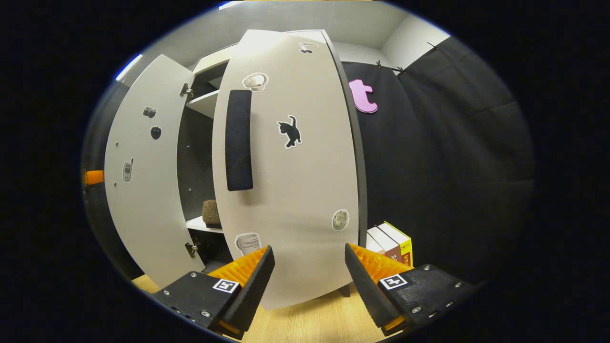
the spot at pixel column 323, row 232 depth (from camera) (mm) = 298
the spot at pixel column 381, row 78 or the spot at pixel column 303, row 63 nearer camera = spot at pixel column 303, row 63
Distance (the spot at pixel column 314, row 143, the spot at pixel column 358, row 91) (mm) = 860
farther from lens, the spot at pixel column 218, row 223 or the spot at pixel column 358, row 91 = spot at pixel column 358, row 91
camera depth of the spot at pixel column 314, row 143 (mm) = 292
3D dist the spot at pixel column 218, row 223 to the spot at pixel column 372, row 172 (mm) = 791
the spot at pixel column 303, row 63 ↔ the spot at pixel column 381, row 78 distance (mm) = 969
